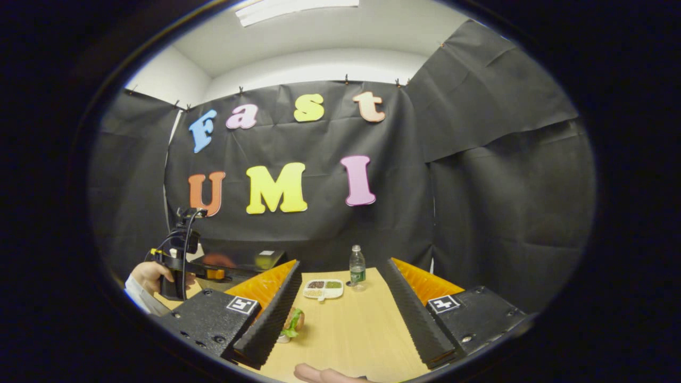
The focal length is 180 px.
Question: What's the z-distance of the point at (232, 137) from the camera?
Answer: 90.3 cm.

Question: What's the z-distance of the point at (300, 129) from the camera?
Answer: 94.7 cm.

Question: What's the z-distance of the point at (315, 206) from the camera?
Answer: 91.3 cm.

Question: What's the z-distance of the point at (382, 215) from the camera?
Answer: 93.7 cm.

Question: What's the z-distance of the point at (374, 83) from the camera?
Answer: 103.1 cm.

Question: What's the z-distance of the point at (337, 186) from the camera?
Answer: 92.7 cm.

